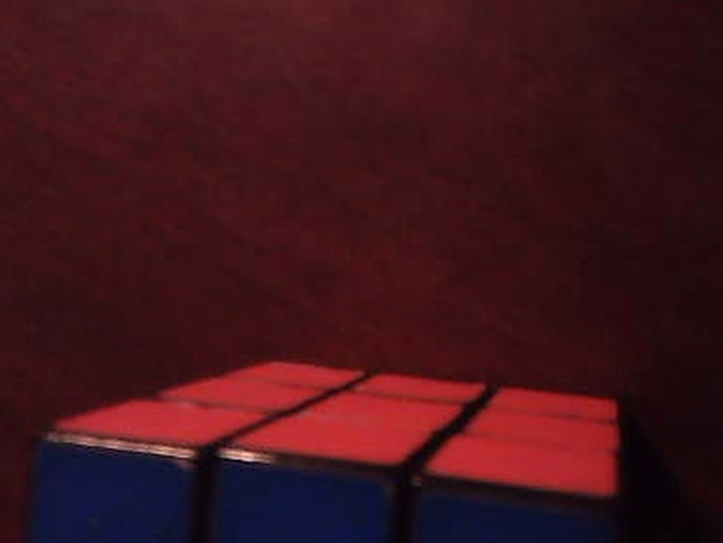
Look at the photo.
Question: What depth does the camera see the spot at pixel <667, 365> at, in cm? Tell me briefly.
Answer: The camera is separated from the spot at pixel <667, 365> by 12.7cm.

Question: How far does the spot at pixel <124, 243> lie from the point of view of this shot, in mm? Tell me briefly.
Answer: The distance between the lens and the spot at pixel <124, 243> is 151mm.

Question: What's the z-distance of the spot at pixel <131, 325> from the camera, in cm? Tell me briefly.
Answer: The z-distance from the camera to the spot at pixel <131, 325> is 15.0cm.

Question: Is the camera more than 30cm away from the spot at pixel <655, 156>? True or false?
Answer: False

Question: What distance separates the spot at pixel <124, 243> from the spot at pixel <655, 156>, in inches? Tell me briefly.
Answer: The spot at pixel <124, 243> and the spot at pixel <655, 156> are 3.5in apart.

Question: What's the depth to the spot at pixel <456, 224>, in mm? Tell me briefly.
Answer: The spot at pixel <456, 224> has a depth from the camera of 135mm.

